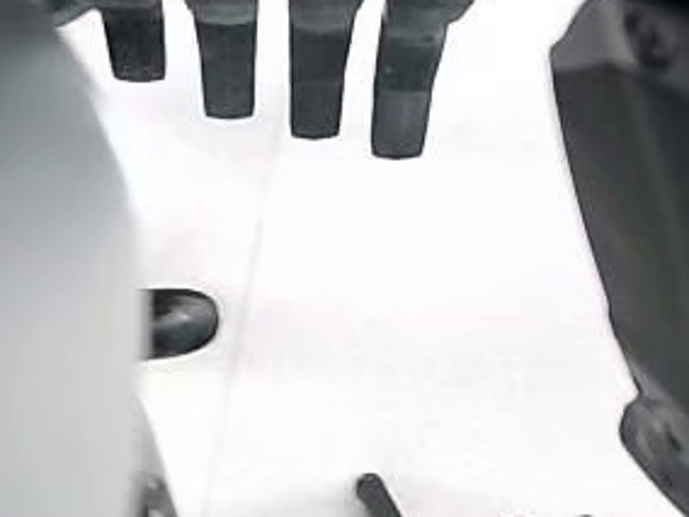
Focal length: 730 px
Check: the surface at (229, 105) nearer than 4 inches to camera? no
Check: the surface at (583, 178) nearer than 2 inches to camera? no
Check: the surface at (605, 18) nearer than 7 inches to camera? yes
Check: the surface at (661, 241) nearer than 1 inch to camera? no
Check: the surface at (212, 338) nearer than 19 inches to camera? no
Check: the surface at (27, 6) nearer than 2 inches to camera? no
